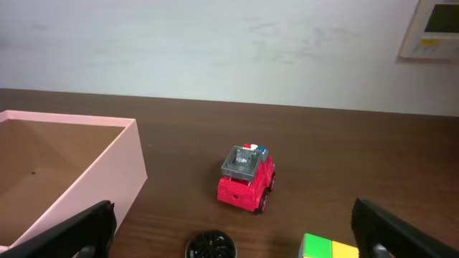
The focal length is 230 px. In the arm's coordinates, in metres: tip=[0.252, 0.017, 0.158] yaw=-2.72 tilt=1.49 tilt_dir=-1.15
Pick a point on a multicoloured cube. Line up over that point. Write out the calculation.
Multicoloured cube: pixel (318, 247)
Spot straight below the gripper: below the image
Error right in the image ~ 0.083 m
Error up in the image ~ 0.063 m
Image right, in the arm's axes = (cos(yaw), sin(yaw)) = (cos(-2.72), sin(-2.72)) = (-0.912, -0.409)
Image up, in the arm's axes = (-sin(yaw), cos(yaw)) = (0.409, -0.912)
Move = error right * image right + error up * image up = 0.083 * (-0.912, -0.409) + 0.063 * (0.409, -0.912) = (-0.050, -0.091) m
New position = tip + move = (0.252, 0.017) + (-0.050, -0.091) = (0.202, -0.074) m
Length of the move = sqrt((-0.050)**2 + (-0.091)**2) = 0.104 m
Lined up before the move (within 0.02 m)? 0.104 >= 0.02, so no
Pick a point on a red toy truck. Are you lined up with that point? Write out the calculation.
Red toy truck: pixel (246, 183)
Spot straight below the gripper: below the image
Error right in the image ~ 0.024 m
Error up in the image ~ 0.145 m
Image right, in the arm's axes = (cos(yaw), sin(yaw)) = (cos(-2.72), sin(-2.72)) = (-0.912, -0.409)
Image up, in the arm's axes = (-sin(yaw), cos(yaw)) = (0.409, -0.912)
Move = error right * image right + error up * image up = 0.024 * (-0.912, -0.409) + 0.145 * (0.409, -0.912) = (0.037, -0.142) m
New position = tip + move = (0.252, 0.017) + (0.037, -0.142) = (0.289, -0.125) m
Length of the move = sqrt(0.037**2 + (-0.142)**2) = 0.147 m
Lined up (within 0.02 m)? 0.147 >= 0.02, so no
